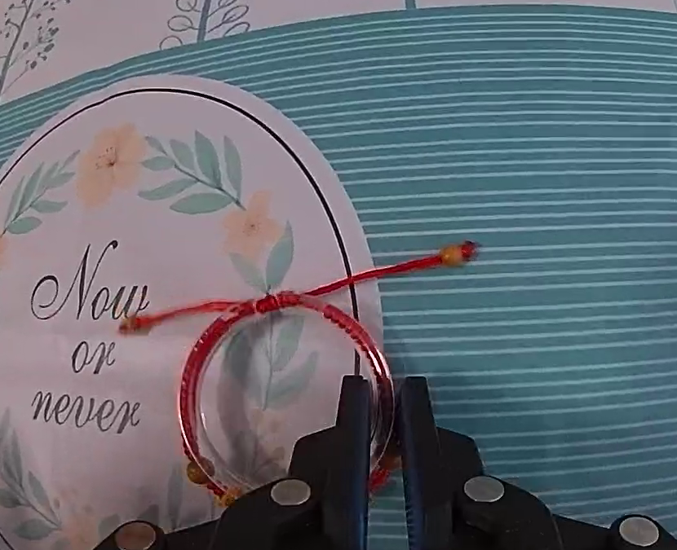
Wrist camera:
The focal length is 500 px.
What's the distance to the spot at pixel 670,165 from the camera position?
12.5 cm
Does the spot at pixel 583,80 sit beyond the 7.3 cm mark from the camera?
Yes
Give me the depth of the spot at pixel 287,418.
13.6 cm
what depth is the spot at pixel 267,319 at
14.3 cm
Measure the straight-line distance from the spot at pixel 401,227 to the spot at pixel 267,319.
4.7 cm
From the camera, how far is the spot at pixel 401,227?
14.0 cm
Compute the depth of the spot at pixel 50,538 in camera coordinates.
14.6 cm
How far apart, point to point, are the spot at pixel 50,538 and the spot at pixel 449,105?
20.8 cm
